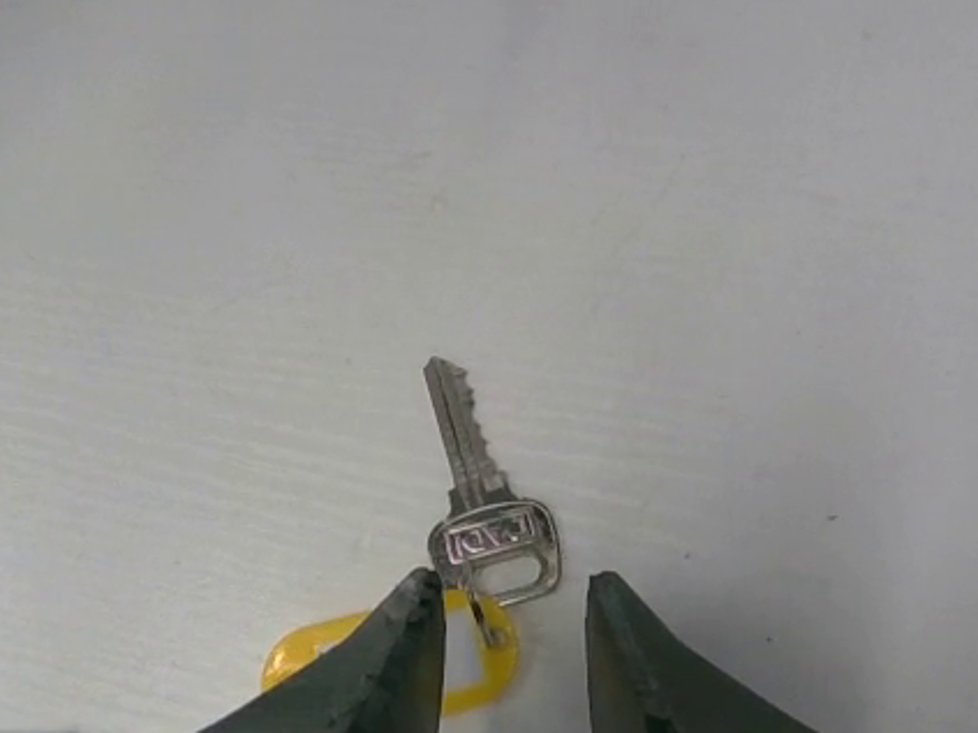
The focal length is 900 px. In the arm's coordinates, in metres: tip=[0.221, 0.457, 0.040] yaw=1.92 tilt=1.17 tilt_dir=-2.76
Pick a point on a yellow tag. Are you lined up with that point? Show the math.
Yellow tag: at (498, 653)
Where the gripper would land if lowered straight down: (523, 610)
Error right in the picture ≈ -0.004 m
Error up in the picture ≈ -0.008 m
Picture right, in the arm's axes = (cos(yaw), sin(yaw)) = (cos(1.92), sin(1.92)) = (-0.342, 0.940)
Picture up, in the arm's axes = (-sin(yaw), cos(yaw)) = (-0.940, -0.342)
Move = error right * picture right + error up * picture up = -0.004 * (-0.342, 0.940) + (-0.008) * (-0.940, -0.342) = (0.009, -0.001) m
New position = tip + move = (0.221, 0.457) + (0.009, -0.001) = (0.230, 0.456) m
Distance to move = sqrt(0.009^2 + (-0.001)^2) = 0.009 m
Lined up (within 0.02 m)? 0.009 < 0.02, so yes
